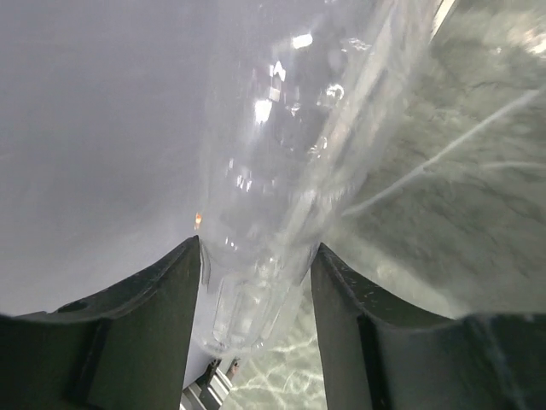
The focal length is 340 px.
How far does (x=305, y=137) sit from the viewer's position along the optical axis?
0.490 ft

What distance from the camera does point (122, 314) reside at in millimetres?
69

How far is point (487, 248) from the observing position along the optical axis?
128 mm

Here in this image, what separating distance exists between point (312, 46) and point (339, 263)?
0.08m

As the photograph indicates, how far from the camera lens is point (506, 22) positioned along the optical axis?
0.11m

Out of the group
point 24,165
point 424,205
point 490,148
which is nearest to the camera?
point 24,165

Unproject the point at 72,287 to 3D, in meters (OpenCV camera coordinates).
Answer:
(-0.083, 0.033, 0.138)

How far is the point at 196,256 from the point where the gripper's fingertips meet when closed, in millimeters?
28

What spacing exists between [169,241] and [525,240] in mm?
147

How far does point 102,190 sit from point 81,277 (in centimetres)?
4.7

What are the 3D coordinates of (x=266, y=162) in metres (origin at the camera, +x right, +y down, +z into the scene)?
(-0.002, -0.020, 0.155)

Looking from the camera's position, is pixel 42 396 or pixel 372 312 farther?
pixel 372 312

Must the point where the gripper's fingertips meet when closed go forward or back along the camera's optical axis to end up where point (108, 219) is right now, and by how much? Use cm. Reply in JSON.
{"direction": "back", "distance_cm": 2.3}

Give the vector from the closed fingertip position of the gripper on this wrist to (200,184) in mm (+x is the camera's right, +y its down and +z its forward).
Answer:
(-26, -28, 0)

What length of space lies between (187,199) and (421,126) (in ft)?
0.34

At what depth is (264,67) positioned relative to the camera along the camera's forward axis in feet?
0.42

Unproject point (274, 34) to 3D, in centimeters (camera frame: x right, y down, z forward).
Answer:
(0.1, -6.3, 12.2)

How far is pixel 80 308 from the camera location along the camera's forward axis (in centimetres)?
7.2

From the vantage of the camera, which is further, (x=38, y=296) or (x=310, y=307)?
(x=310, y=307)

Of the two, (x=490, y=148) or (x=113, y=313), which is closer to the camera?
(x=113, y=313)

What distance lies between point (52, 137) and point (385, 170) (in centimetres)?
12.4

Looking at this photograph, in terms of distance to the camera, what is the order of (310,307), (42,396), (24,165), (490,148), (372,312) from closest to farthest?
(42,396) → (372,312) → (24,165) → (490,148) → (310,307)

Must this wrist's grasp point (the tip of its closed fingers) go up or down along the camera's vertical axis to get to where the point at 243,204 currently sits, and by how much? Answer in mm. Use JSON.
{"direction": "up", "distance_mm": 19}

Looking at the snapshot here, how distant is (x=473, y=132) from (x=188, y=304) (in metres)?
0.12

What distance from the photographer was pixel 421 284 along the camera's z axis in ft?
0.49

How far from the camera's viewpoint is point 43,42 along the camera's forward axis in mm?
78

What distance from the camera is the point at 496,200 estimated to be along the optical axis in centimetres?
12.2
